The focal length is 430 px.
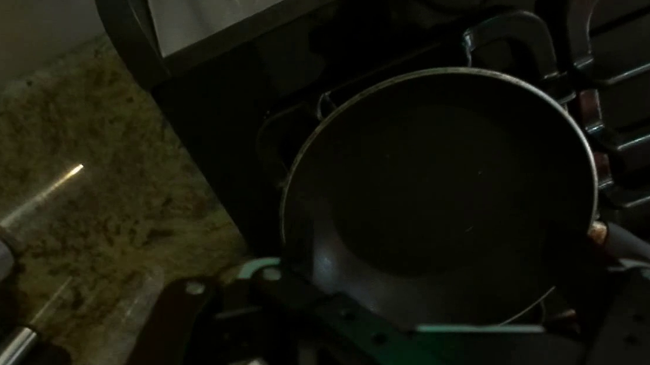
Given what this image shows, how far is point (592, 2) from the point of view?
277 mm

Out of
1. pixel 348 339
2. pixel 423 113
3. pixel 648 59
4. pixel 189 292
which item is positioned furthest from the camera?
pixel 648 59

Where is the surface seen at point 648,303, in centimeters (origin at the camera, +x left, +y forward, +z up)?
(-7.2, 9.2, -2.7)

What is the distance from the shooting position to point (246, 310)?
0.369ft

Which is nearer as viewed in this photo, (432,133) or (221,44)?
(432,133)

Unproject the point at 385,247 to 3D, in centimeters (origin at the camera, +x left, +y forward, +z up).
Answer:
(-4.6, 32.3, -4.9)

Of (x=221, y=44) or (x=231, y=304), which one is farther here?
(x=221, y=44)

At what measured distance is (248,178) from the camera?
0.367 meters

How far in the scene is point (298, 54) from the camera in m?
0.318

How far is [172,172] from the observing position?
375 millimetres

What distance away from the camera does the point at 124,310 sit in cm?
44.9

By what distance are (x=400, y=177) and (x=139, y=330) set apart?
1.104 feet

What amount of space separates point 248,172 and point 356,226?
10.8 centimetres

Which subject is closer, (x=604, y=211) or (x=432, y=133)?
(x=432, y=133)

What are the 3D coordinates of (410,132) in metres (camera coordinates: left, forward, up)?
(-0.056, 0.281, 0.033)

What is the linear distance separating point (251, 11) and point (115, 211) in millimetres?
218

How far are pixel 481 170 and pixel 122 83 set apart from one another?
0.277 metres

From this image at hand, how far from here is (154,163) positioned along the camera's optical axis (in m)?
0.372

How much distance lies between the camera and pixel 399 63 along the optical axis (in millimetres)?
296

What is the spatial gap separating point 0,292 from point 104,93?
25.4cm

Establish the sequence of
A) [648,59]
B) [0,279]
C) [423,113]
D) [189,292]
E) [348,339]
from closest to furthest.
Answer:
[348,339] < [189,292] < [423,113] < [648,59] < [0,279]

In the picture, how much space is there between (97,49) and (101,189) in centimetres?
12.1

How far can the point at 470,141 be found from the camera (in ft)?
0.915
